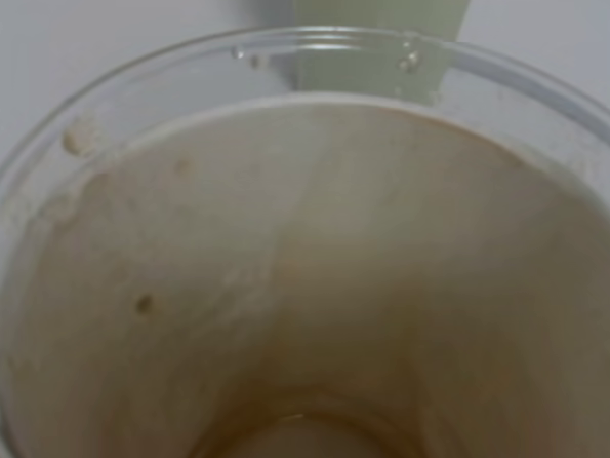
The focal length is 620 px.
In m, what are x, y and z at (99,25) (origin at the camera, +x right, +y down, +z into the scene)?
(-0.091, -0.091, 0.282)

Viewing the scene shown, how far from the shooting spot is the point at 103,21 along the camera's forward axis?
0.932 ft

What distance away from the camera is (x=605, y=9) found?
0.338 m

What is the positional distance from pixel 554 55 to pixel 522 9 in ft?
0.156

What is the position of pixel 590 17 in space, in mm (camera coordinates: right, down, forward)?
(150, -111, 329)

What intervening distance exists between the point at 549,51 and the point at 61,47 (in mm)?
220

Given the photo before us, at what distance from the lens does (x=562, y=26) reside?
318mm

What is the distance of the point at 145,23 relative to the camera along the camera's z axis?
0.285 meters

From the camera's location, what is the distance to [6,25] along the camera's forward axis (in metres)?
0.271

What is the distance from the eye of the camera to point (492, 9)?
32.2 centimetres

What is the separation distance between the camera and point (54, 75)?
0.826ft

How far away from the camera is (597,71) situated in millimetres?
286

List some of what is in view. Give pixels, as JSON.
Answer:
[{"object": "cup", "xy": [312, 283]}]

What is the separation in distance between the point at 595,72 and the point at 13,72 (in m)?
0.250
